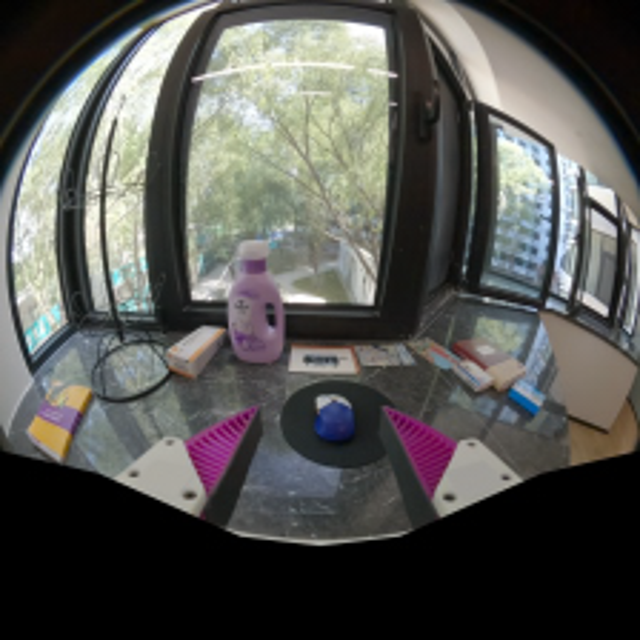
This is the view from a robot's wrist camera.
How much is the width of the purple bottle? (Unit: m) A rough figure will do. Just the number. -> 0.11
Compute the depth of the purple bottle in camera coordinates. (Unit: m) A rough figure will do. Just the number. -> 0.53
